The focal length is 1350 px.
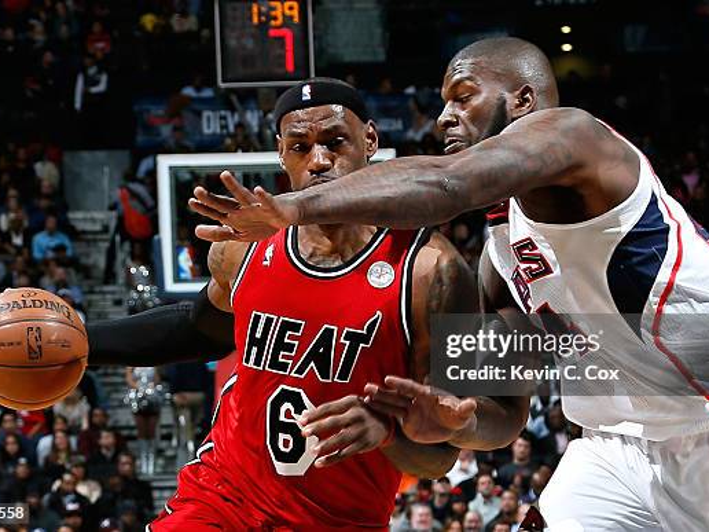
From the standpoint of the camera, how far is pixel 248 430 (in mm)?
4441

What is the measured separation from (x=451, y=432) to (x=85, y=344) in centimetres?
155

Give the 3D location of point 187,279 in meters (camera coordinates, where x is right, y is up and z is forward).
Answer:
(-1.12, -0.09, 9.02)

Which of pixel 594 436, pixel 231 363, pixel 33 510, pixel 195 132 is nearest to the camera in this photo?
pixel 594 436

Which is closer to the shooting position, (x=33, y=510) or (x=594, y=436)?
(x=594, y=436)

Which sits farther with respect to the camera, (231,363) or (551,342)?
(231,363)

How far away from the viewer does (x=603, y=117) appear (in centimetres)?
1872

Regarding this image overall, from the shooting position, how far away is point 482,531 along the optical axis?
10867mm

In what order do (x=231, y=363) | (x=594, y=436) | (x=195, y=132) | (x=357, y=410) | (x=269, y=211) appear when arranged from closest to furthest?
(x=269, y=211) → (x=357, y=410) → (x=594, y=436) → (x=231, y=363) → (x=195, y=132)

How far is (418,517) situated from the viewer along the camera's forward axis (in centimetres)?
1102

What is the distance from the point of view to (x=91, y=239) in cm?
1748

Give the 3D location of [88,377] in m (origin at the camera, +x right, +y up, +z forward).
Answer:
(-2.78, -1.17, 14.11)

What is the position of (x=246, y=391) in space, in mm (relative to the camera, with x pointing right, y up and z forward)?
(-357, -414, 4457)

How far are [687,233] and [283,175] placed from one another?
5963 mm

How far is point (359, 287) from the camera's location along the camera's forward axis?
438 cm

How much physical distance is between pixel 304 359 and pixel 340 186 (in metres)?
1.43

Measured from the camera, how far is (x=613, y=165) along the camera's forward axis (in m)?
3.59

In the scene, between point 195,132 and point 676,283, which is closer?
point 676,283

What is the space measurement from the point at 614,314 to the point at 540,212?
1.29 ft

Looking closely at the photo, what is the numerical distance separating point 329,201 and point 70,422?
36.5ft

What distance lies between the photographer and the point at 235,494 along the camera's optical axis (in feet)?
14.4

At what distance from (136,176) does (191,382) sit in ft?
15.6

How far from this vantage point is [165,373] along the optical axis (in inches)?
540
